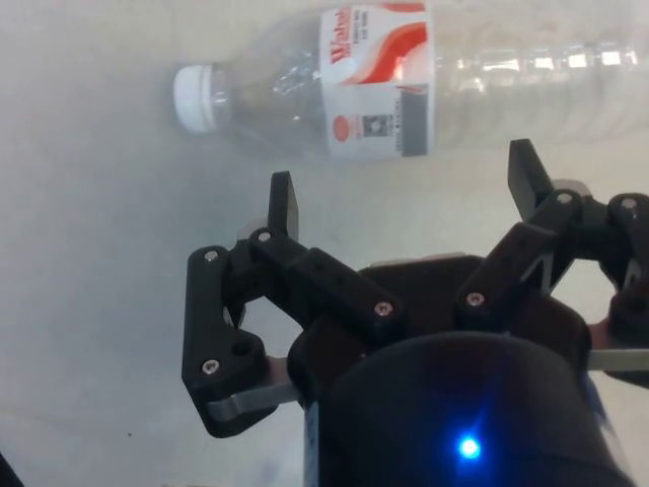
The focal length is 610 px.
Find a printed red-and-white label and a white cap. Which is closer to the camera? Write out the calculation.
Printed red-and-white label: pixel (377, 68), depth ≈ 26.1 cm
White cap: pixel (193, 83), depth ≈ 29.1 cm
Compare the depths: 26.1 < 29.1
Answer: printed red-and-white label
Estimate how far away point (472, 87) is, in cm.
26.3
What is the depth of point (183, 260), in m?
0.402
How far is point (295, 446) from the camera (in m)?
0.549
